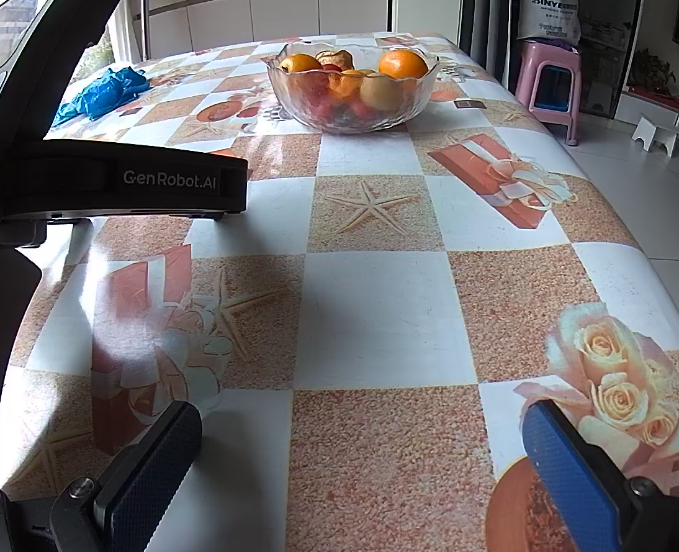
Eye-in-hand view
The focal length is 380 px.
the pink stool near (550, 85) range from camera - 53.4in
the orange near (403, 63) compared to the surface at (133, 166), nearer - the surface at (133, 166)
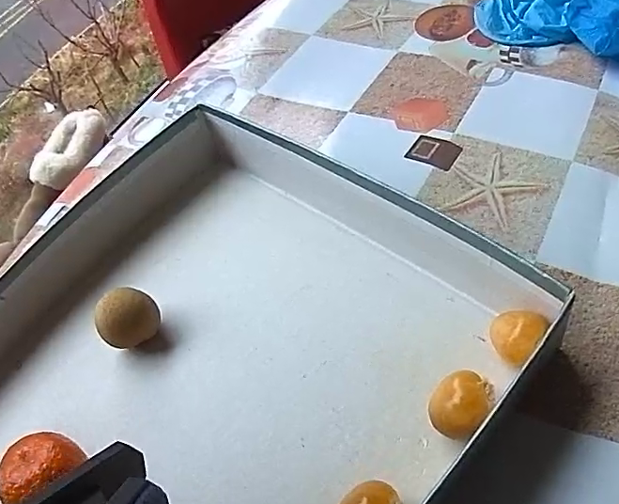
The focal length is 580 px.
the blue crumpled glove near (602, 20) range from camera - 11.4in
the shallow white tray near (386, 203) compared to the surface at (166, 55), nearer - the shallow white tray near (386, 203)
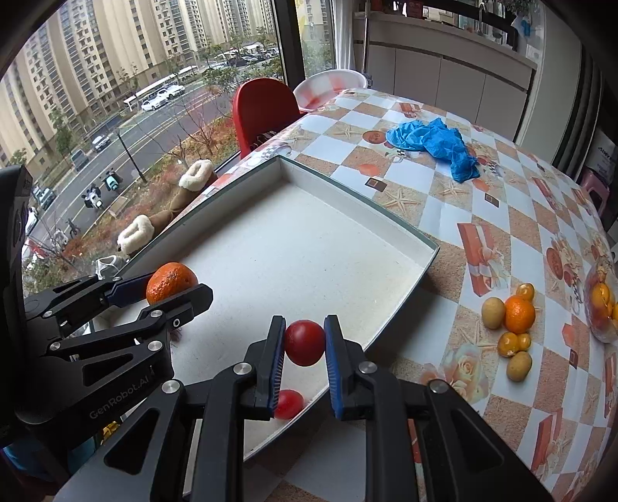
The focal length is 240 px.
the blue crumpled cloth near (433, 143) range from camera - 11.4in
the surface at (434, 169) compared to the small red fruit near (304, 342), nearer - the small red fruit near (304, 342)
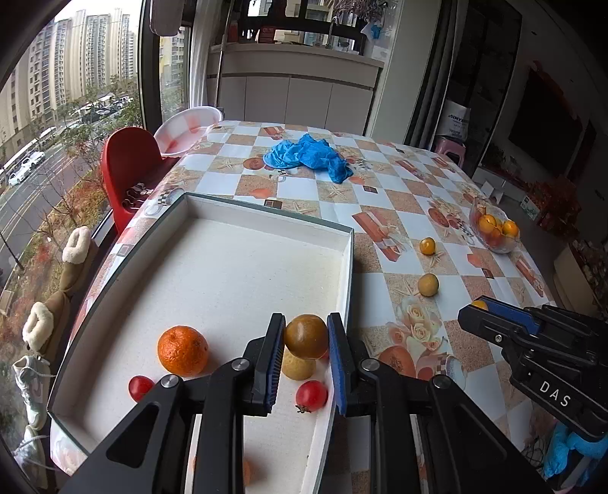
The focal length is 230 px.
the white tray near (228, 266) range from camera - 9.1in
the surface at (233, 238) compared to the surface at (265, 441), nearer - the surface at (265, 441)
